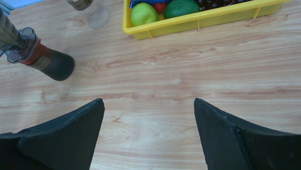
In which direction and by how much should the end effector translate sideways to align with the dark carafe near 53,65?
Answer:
26.3 centimetres to the left.
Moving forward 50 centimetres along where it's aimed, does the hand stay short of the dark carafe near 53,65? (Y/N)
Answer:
N.
